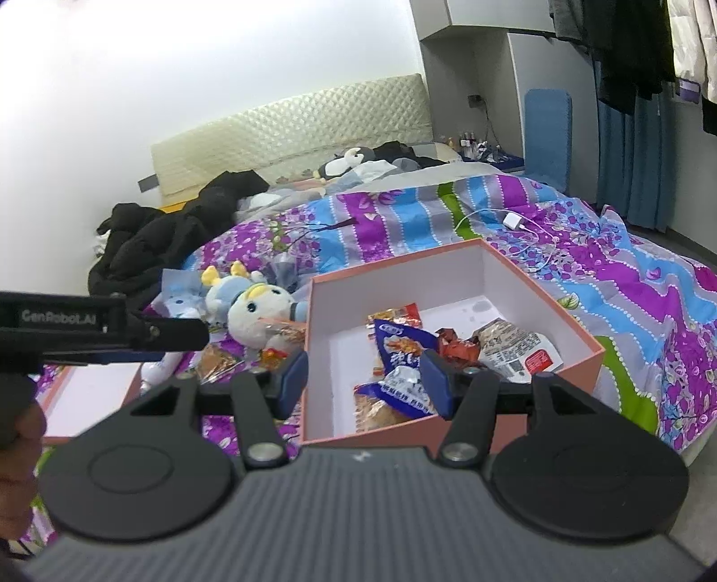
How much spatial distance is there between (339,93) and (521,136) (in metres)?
1.16

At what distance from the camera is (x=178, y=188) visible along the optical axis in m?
1.91

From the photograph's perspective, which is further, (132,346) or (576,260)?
(576,260)

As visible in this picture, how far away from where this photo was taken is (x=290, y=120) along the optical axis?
6.199 ft

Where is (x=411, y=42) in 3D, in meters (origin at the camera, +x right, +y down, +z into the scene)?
(0.324, -1.584, 1.831)

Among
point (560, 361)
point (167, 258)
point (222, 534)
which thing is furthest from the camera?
point (167, 258)

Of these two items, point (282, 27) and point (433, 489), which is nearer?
point (433, 489)

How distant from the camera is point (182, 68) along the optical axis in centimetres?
164.6

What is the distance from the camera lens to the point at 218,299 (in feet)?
2.04

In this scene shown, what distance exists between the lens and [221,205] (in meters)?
1.03

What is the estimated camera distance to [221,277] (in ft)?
2.27

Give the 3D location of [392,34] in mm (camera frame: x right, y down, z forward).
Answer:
(191, -1619, 1790)

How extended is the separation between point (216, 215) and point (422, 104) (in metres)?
1.60

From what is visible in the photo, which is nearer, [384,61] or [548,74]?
[548,74]

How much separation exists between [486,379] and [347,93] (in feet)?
7.02

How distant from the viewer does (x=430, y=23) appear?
1.53 meters

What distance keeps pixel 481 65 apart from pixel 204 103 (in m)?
1.86

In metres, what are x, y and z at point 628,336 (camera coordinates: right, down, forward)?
(0.403, 0.092, 0.384)

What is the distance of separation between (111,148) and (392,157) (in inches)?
78.05

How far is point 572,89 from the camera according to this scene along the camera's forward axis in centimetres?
161.6

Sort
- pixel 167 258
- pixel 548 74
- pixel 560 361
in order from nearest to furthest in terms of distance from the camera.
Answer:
pixel 560 361
pixel 167 258
pixel 548 74

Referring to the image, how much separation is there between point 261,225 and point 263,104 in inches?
56.00

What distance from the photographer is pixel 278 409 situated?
0.288ft
